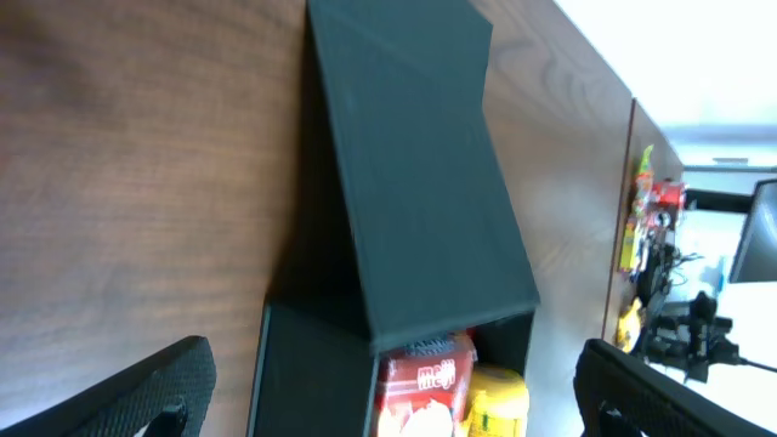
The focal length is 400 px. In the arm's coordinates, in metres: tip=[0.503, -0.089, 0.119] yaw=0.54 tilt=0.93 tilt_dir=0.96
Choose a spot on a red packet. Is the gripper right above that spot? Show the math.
Red packet: pixel (425, 382)
Spot straight below the gripper: (169, 270)
Offset right in the image ≈ 0.075 m
Offset up in the image ≈ -0.053 m
Image right, in the arm's axes = (cos(yaw), sin(yaw)) = (cos(0.54), sin(0.54)) = (0.858, 0.514)
Image up, in the arm's axes = (-sin(yaw), cos(yaw)) = (-0.514, 0.858)
Move = offset right * image right + offset up * image up = 0.075 * (0.858, 0.514) + (-0.053) * (-0.514, 0.858) = (0.092, -0.007) m
Goal = tip + move = (0.503, -0.089) + (0.092, -0.007) = (0.595, -0.096) m
Distance to move = sqrt(0.092^2 + (-0.007)^2) = 0.092 m
Lined up (within 0.02 m)? 0.092 >= 0.02, so no
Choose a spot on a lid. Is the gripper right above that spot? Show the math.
Lid: pixel (413, 182)
Spot straight below the gripper: (169, 270)
Offset right in the image ≈ 0.118 m
Offset up in the image ≈ 0.039 m
Image right, in the arm's axes = (cos(yaw), sin(yaw)) = (cos(0.54), sin(0.54)) = (0.858, 0.514)
Image up, in the arm's axes = (-sin(yaw), cos(yaw)) = (-0.514, 0.858)
Move = offset right * image right + offset up * image up = 0.118 * (0.858, 0.514) + 0.039 * (-0.514, 0.858) = (0.081, 0.094) m
Goal = tip + move = (0.503, -0.089) + (0.081, 0.094) = (0.584, 0.005) m
Distance to move = sqrt(0.081^2 + 0.094^2) = 0.124 m
Lined up (within 0.02 m)? 0.124 >= 0.02, so no
